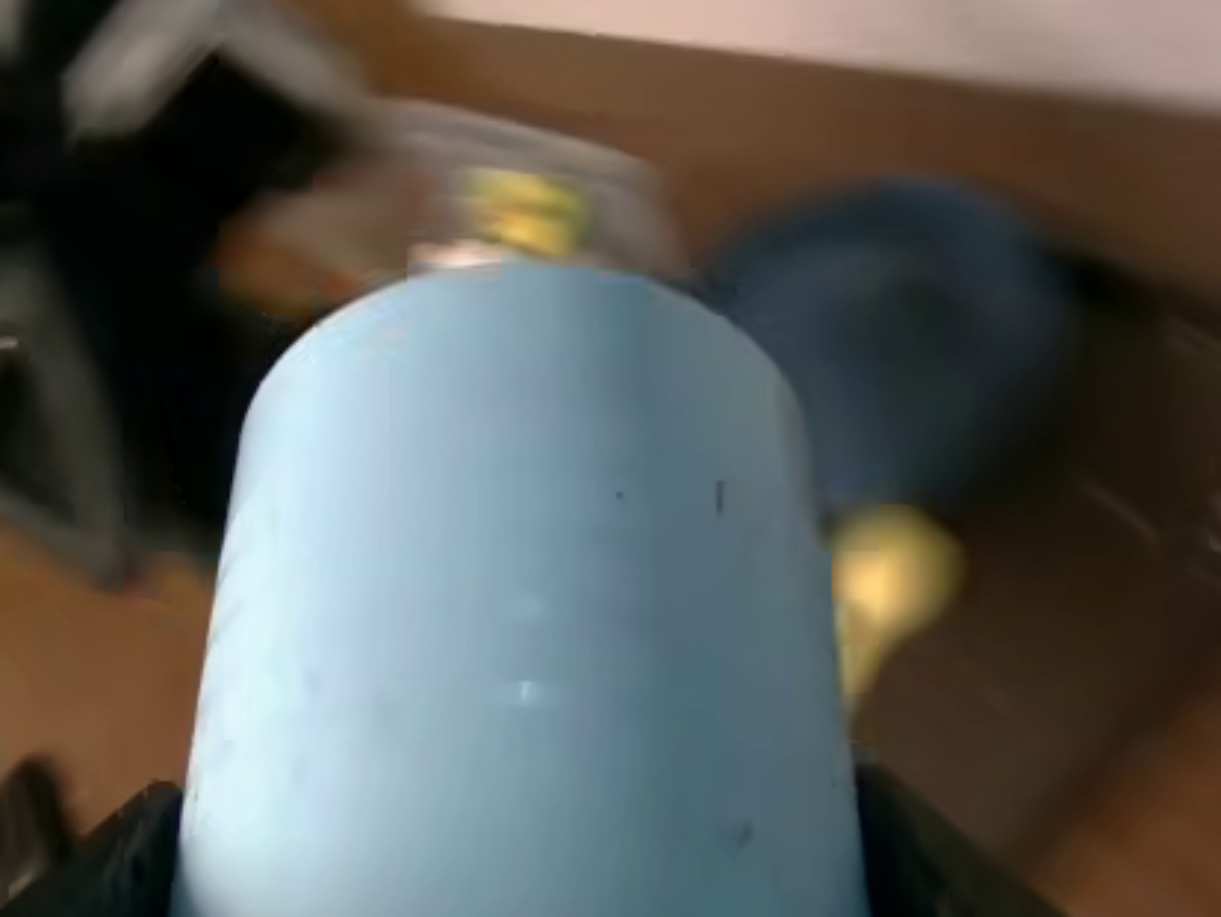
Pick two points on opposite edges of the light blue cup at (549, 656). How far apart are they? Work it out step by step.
Real span: about 6.1 cm
Opposite edges: (207, 656), (836, 656)
Span in pixels = 836 - 207 = 629 px
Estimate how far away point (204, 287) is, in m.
0.242
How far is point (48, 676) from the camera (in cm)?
80.1
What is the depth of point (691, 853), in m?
0.074
